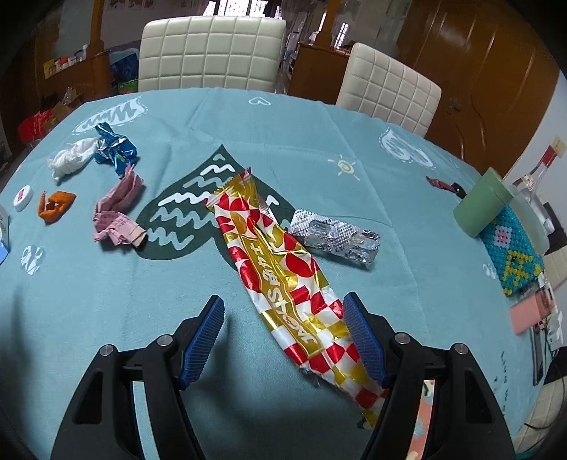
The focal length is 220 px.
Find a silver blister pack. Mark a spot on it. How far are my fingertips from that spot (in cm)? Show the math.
Where the fingertips would meet: at (285, 300), depth ≈ 12.9 cm
Silver blister pack: at (337, 242), depth ≈ 16.1 cm
Forward = object depth − fingertip depth = 16.1 − 12.9 = 3.2 cm
Right of the fingertips ≈ 3.9 cm
Down from the fingertips ≈ -3.5 cm
Straight-line distance = √(forward² + right² + down²) = √(3.2² + 3.9² + (-3.5)²) = 6.1 cm
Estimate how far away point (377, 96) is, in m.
0.532
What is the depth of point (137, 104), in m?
0.289
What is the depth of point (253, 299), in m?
0.125
